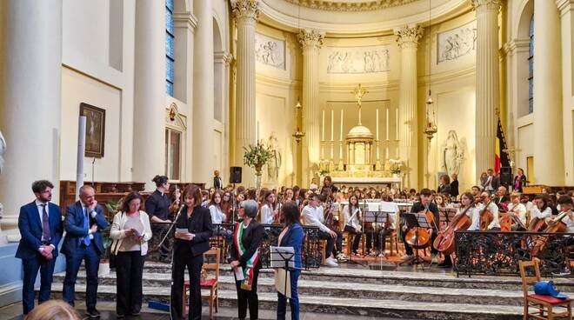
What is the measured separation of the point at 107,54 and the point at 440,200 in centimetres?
920

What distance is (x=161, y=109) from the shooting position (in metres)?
13.5

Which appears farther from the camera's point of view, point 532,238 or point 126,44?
point 126,44

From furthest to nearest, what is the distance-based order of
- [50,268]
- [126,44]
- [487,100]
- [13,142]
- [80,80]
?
[487,100], [126,44], [80,80], [13,142], [50,268]

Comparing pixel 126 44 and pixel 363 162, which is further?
pixel 363 162

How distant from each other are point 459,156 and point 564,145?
8.45m

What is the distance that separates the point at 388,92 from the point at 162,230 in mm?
19409

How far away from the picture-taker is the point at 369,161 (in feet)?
77.8

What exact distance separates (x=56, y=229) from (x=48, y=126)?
86.1 inches

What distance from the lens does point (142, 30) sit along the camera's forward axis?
13062 millimetres

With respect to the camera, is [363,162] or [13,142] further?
[363,162]

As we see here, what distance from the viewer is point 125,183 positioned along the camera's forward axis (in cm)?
1141

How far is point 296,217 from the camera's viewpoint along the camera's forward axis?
6258 mm

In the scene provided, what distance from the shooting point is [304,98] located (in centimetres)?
2522

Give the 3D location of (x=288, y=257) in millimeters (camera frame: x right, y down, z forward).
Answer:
(15, 1147, 5992)

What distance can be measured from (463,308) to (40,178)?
6598 mm

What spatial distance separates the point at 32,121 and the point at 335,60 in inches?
821

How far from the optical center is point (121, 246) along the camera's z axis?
662 centimetres

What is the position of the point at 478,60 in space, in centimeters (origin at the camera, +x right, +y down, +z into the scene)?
(745, -387, 1988)

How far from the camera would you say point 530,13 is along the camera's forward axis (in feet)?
60.0

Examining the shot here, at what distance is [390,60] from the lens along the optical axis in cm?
2638

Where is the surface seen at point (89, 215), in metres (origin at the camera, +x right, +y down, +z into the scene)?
(-2.63, 0.74, 6.81)

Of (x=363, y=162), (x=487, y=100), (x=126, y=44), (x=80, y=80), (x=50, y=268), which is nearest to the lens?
(x=50, y=268)
